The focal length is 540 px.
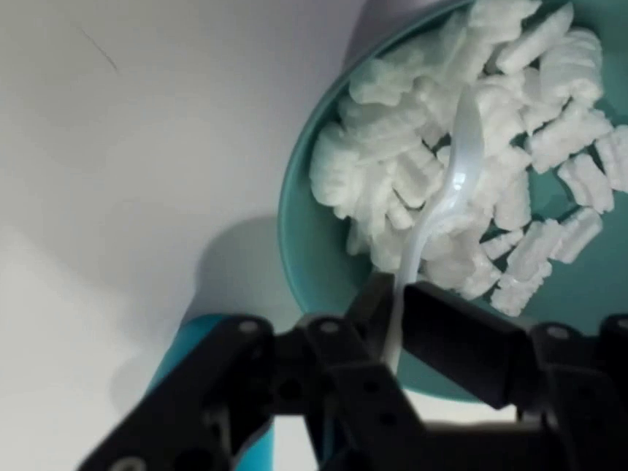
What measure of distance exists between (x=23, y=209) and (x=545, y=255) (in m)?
0.260

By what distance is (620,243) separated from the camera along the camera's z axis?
0.243m

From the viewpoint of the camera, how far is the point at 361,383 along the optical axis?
9.3 centimetres

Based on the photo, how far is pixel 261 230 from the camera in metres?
0.275

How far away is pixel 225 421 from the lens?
103 millimetres

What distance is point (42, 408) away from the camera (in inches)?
14.28

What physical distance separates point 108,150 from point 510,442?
0.732 feet

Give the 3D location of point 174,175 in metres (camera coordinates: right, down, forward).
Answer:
(-0.068, -0.029, 0.259)

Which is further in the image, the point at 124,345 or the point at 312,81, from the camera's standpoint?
the point at 124,345

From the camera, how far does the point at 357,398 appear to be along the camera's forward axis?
0.089 m

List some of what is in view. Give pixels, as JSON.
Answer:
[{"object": "white spoon", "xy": [461, 171]}]

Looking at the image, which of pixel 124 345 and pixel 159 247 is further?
pixel 124 345

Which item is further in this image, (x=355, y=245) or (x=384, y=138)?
(x=355, y=245)

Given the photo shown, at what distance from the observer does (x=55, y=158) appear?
257mm

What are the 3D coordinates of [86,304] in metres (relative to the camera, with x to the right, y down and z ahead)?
(-0.133, 0.041, 0.308)

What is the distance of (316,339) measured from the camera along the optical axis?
0.117 meters

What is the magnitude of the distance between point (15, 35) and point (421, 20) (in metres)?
0.174
